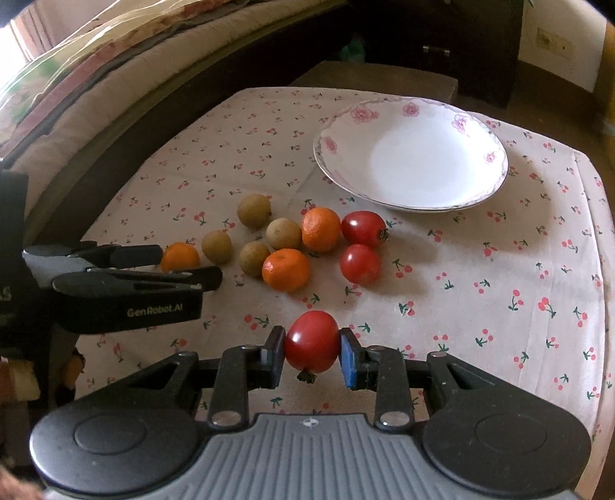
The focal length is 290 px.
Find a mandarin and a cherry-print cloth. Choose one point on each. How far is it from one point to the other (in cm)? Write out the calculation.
Mandarin: pixel (287, 266), depth ~ 20.0 cm
Cherry-print cloth: pixel (504, 284), depth ~ 18.3 cm
Difference in the image plane ~ 16.6 cm
Depth difference = 20.0 - 18.3 = 1.7 cm
Distance = sqrt(difference in the image plane**2 + depth difference**2) = sqrt(16.6**2 + 1.7**2) = 16.7 cm
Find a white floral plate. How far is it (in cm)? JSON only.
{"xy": [402, 153], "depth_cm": 26.9}
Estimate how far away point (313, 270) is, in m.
0.223
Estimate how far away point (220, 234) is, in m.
0.235
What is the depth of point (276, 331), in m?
0.134
